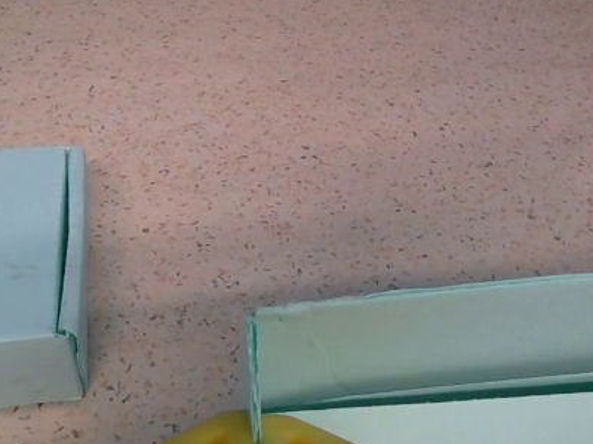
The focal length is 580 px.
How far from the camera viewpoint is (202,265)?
268mm

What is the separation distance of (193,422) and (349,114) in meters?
0.222

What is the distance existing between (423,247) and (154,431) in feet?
0.520

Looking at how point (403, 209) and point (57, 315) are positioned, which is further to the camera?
point (403, 209)

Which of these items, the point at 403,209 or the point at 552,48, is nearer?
the point at 403,209

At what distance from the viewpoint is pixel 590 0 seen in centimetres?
54.4

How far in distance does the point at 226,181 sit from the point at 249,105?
0.236 ft

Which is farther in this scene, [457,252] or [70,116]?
[70,116]

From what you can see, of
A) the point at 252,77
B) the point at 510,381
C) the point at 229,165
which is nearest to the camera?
the point at 510,381

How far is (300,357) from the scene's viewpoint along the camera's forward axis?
0.103 meters

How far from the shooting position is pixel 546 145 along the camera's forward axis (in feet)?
1.223

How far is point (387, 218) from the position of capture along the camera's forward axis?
30.8 centimetres

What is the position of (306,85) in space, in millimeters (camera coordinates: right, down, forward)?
(6, -91, 386)

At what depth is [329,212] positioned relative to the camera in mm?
305

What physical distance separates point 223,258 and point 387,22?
10.91 inches

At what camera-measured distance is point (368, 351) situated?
0.354 ft

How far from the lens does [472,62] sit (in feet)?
1.427

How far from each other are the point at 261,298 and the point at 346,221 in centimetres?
6.8

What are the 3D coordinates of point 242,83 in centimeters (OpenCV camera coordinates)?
(-3.6, -9.0, 37.7)

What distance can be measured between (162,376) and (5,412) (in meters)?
0.060

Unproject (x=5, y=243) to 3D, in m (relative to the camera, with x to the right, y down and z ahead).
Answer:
(-0.109, 0.008, 0.208)

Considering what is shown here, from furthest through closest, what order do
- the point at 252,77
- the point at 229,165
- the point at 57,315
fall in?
the point at 252,77 > the point at 229,165 > the point at 57,315

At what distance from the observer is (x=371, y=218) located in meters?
0.306
